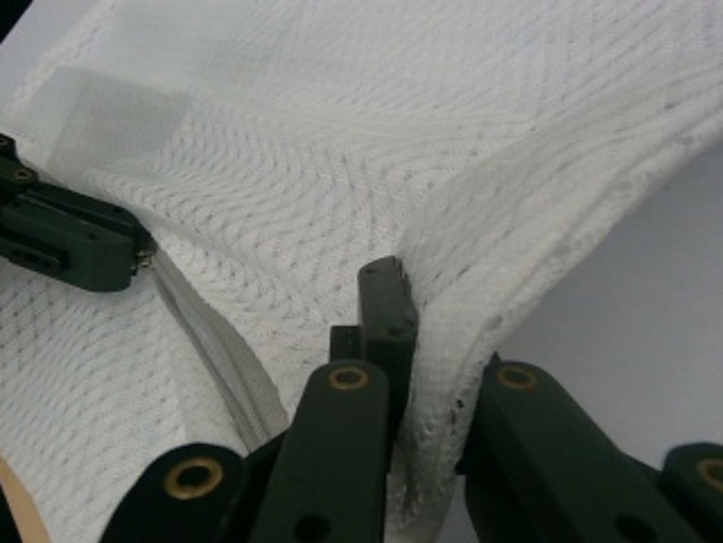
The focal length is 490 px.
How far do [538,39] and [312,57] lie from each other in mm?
92

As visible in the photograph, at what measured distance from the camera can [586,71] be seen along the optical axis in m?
0.12

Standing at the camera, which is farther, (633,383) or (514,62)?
(514,62)

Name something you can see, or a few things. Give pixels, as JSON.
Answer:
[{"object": "mesh", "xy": [335, 136]}]

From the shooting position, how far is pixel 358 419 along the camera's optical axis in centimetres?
6.1

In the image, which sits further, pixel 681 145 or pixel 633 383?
pixel 633 383

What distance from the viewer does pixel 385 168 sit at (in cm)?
14.1

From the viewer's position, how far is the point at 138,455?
144 millimetres

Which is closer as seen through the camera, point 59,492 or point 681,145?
point 681,145

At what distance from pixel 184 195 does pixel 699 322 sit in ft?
0.54

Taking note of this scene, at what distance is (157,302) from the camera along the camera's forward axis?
17.2 cm

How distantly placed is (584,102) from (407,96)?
2.52 inches

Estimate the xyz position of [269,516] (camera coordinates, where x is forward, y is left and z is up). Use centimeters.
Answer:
(4.6, 0.9, -2.3)

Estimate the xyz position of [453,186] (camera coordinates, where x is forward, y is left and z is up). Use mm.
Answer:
(115, -21, 20)

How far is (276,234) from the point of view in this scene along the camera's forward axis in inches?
6.14

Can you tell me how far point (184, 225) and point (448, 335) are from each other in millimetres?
133

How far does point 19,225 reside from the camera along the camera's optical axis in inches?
6.16

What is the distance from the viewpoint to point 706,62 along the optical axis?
94 millimetres
